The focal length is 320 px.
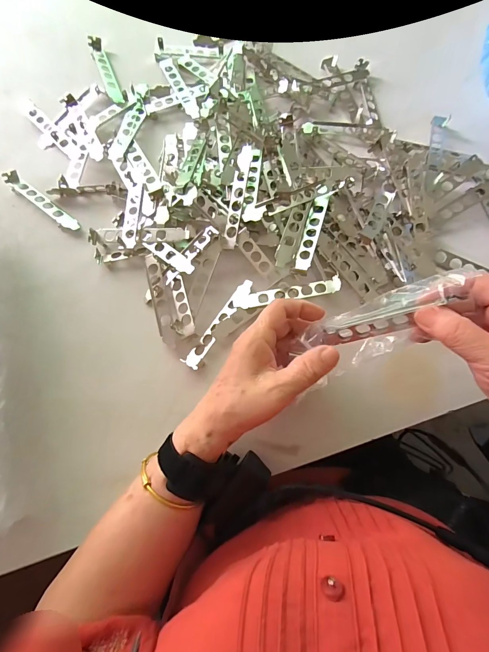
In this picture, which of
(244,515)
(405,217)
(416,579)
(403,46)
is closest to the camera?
(416,579)

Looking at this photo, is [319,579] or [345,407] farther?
[345,407]

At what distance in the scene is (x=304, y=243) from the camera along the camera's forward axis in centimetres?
36.2

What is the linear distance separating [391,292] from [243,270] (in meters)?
0.171

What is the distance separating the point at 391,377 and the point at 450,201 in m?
0.234

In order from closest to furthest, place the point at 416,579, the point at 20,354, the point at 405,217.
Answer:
the point at 416,579, the point at 20,354, the point at 405,217

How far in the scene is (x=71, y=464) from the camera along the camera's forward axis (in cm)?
37.1

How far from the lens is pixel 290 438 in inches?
13.42

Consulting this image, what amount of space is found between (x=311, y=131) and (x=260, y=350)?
332 mm

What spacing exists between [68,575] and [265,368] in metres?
0.240

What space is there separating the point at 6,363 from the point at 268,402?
0.277 metres

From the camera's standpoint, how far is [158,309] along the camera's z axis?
365mm

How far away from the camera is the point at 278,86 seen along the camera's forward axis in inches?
17.29

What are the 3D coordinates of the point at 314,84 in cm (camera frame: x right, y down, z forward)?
(9.7, -33.4, 43.6)

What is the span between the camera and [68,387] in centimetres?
37.0

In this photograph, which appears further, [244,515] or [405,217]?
[405,217]

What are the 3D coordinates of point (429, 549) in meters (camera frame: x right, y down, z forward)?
(0.124, 0.150, 0.211)

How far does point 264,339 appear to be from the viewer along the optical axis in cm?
27.2

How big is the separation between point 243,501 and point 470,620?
17.5 cm

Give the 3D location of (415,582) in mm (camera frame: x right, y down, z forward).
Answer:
(99, 148, 182)

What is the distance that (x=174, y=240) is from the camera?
14.79 inches

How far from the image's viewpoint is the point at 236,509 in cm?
29.1

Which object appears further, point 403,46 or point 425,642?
point 403,46
